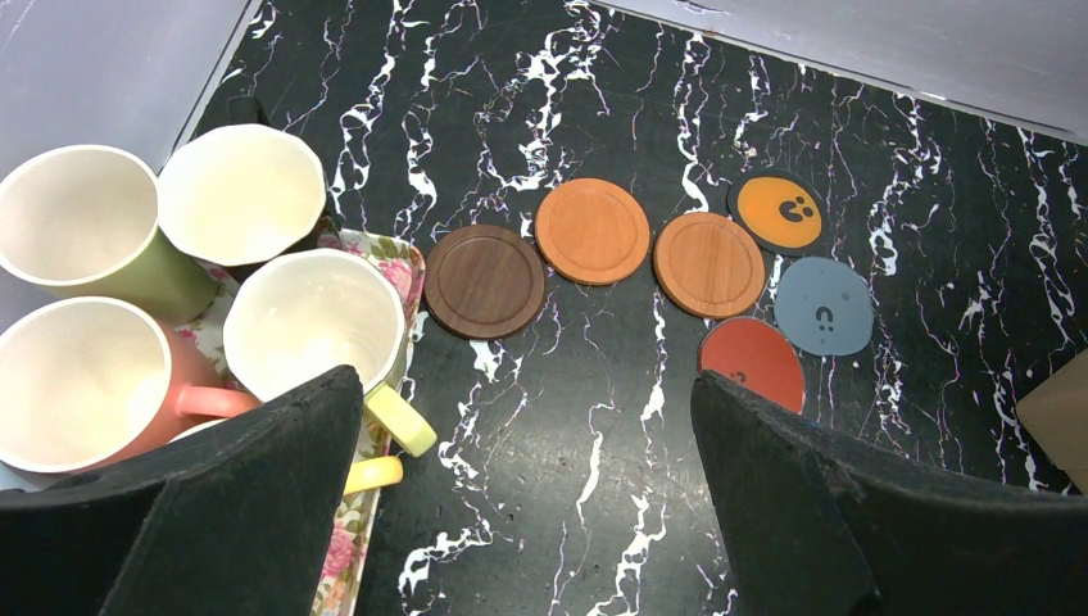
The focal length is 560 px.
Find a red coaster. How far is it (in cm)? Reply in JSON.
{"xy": [746, 352], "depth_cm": 41.9}
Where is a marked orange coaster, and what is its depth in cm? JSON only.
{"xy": [590, 217], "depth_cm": 43.3}
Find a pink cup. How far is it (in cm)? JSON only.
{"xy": [110, 384], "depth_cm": 31.8}
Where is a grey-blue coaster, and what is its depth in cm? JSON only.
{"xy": [821, 300], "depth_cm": 44.4}
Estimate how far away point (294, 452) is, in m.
0.107
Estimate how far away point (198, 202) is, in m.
0.284
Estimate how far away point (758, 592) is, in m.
0.105
